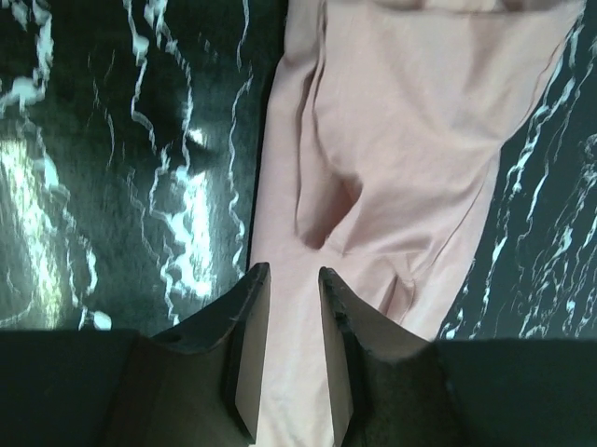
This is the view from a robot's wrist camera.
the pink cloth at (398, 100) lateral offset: right by 6.6 centimeters
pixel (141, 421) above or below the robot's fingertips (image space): below
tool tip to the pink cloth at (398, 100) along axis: 13.5 centimeters
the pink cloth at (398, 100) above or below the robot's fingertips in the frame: above
